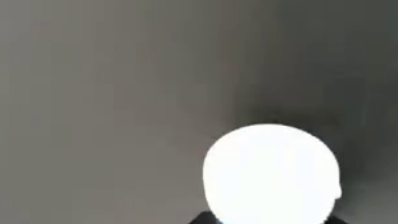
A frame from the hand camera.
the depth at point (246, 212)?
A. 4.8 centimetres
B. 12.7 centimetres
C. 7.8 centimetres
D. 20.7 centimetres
C.
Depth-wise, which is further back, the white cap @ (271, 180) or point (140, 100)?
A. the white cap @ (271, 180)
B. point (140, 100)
B.
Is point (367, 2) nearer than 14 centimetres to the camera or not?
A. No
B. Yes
B.
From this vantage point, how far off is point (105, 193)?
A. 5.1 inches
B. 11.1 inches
A.
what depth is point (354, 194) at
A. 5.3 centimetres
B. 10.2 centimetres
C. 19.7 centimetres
B.
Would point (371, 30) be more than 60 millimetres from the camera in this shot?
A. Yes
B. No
A.
